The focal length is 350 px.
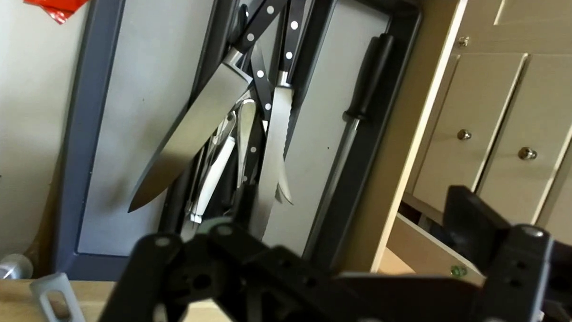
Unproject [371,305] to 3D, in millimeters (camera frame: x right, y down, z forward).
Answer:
(18, 31, 75)

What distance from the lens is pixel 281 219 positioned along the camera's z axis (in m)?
0.493

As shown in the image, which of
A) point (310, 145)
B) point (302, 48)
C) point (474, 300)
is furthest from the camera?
point (310, 145)

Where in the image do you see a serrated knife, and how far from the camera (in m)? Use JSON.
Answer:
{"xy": [275, 143], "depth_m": 0.438}

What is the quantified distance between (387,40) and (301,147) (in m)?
0.172

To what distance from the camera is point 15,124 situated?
36.0 centimetres

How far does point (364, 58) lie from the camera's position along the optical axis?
45.7 cm

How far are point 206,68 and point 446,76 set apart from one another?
2.906 feet

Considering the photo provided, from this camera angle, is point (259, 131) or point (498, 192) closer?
point (259, 131)

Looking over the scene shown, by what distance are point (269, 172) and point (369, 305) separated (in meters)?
0.380

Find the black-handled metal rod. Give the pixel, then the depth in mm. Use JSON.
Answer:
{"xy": [370, 79], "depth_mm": 446}

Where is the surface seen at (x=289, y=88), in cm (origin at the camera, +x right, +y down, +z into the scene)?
(0.4, -8.7, 41.6)

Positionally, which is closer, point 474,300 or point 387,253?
point 474,300

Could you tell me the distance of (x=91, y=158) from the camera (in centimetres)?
38.9

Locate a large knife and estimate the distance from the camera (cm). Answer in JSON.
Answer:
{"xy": [194, 129], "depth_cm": 39.4}

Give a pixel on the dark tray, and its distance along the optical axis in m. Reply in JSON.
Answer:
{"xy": [97, 82], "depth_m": 0.356}

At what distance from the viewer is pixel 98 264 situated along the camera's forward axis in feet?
1.403

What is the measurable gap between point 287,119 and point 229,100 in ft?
0.261

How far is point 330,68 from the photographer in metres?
0.447

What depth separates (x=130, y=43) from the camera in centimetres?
36.7

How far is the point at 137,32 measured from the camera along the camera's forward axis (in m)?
0.365
